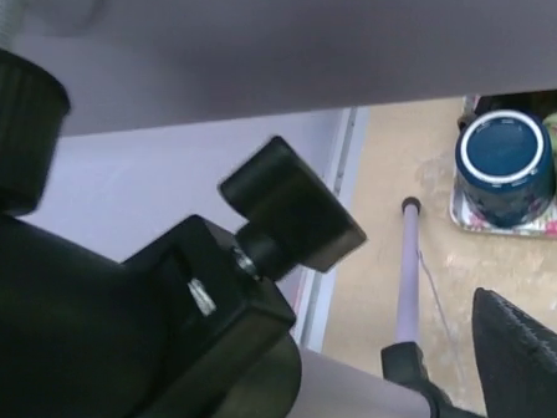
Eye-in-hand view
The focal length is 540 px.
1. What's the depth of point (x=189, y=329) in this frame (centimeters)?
The camera is 13.4 centimeters from point (x=189, y=329).
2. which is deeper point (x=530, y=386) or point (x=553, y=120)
It would be point (x=553, y=120).
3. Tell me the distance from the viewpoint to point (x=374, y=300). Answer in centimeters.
About 52.9 centimeters.
